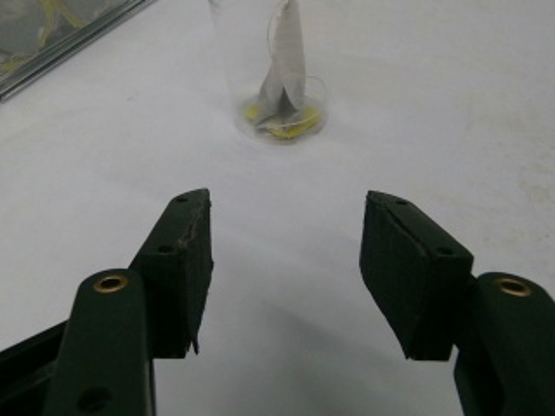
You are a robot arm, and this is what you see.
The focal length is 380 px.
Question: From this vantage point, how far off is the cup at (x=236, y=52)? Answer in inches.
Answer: approximately 6.3 in

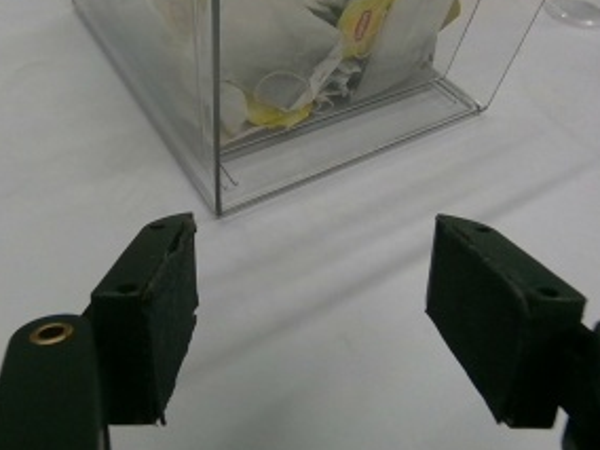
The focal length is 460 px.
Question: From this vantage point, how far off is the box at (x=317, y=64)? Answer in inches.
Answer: approximately 7.3 in

